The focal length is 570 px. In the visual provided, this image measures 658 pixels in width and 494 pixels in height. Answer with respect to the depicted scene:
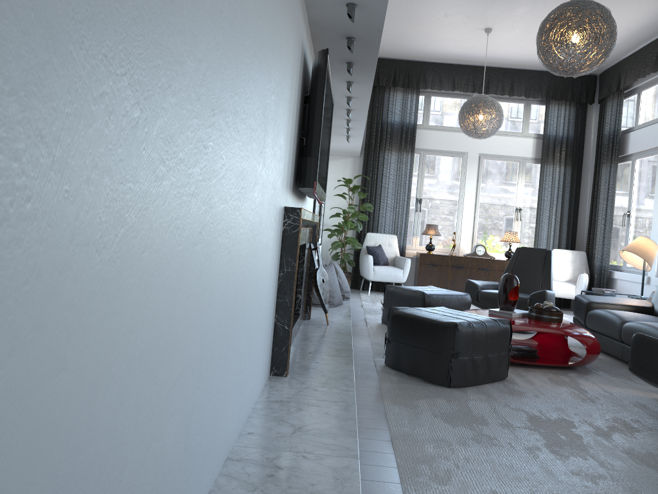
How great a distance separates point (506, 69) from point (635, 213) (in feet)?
8.54

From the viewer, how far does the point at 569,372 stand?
3.83 meters

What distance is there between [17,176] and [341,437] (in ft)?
5.29

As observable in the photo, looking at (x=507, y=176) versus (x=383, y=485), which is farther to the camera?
(x=507, y=176)

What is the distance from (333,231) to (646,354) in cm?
511

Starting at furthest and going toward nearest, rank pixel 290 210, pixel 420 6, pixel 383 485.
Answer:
pixel 420 6 > pixel 290 210 > pixel 383 485

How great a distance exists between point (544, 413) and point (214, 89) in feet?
8.18

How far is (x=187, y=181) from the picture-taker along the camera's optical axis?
1.00 metres

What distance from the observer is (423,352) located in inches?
130

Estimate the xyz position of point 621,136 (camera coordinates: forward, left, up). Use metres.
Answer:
(7.35, -3.78, 1.14)

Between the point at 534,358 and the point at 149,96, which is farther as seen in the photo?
the point at 534,358

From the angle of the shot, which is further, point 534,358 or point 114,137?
point 534,358

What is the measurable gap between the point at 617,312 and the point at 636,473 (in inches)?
103

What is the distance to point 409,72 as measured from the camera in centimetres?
800

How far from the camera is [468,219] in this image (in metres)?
8.13

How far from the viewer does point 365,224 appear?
8006 millimetres

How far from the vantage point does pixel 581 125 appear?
26.3ft

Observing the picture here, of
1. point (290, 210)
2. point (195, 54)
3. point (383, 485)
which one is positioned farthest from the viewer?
point (290, 210)

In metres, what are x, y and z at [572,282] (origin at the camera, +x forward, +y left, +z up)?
(7.70, -3.29, -0.78)

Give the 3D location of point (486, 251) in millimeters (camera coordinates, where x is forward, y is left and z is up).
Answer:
(7717, -2138, -366)

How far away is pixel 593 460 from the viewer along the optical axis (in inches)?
89.6

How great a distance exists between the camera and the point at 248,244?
1.70 metres

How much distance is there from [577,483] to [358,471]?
0.94 meters
